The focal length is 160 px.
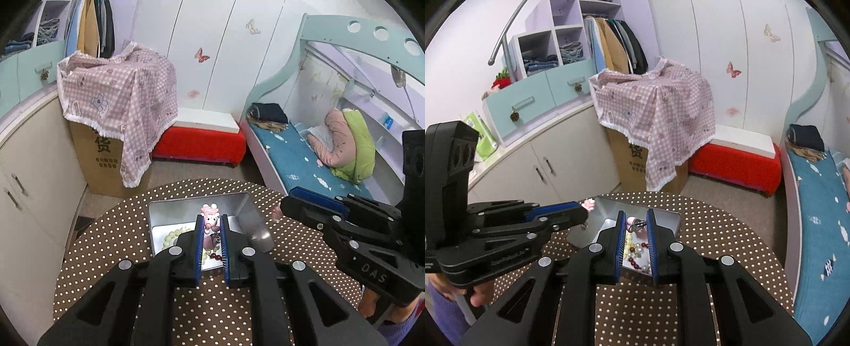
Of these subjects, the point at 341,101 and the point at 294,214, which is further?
the point at 341,101

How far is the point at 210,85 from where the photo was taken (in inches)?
50.13

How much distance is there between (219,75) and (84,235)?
4.726ft

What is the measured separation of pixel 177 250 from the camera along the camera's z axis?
0.078 m

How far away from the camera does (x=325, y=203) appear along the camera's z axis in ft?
0.376

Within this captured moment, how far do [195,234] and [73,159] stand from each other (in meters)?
1.040

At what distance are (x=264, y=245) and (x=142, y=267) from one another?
6.30 inches

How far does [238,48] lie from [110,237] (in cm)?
148.2

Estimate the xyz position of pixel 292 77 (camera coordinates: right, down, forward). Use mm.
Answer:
(764, -970, 1234)

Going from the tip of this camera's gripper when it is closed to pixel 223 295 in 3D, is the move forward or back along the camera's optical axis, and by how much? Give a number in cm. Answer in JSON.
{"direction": "forward", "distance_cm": 5.1}

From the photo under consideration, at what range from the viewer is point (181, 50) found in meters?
1.011

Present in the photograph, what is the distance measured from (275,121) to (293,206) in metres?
1.370

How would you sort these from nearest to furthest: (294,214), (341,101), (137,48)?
(294,214) < (137,48) < (341,101)

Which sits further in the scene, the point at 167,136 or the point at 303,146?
the point at 303,146

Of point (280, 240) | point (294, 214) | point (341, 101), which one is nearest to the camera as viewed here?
point (294, 214)

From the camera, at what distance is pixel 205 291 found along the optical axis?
0.183 meters

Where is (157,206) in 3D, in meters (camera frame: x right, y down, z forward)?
(-0.070, 0.034, 0.194)

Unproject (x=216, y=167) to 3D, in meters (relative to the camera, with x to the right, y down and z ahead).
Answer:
(0.027, -0.099, 1.486)

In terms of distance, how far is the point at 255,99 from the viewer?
1.376 metres

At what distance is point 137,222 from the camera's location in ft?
0.768

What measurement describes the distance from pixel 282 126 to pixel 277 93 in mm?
362

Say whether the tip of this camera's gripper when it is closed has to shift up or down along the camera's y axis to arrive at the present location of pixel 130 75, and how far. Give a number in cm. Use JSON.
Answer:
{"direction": "up", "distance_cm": 45.3}

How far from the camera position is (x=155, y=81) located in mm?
754

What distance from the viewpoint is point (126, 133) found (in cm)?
60.4

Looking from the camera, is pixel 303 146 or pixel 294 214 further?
pixel 303 146

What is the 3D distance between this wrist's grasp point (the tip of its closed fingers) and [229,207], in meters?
0.125

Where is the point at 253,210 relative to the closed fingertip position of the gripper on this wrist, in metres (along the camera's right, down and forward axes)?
(0.057, 0.010, 0.093)
